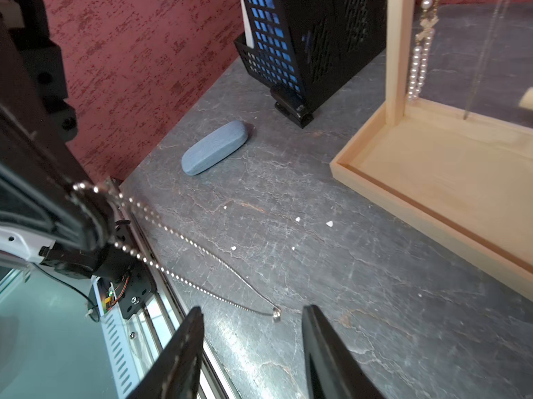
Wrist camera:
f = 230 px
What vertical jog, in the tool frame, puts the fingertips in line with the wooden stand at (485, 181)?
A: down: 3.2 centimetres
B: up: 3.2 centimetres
A
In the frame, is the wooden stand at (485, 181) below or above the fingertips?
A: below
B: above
B
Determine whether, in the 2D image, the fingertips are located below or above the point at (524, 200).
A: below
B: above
A
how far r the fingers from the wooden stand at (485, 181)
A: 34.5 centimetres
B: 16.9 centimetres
A
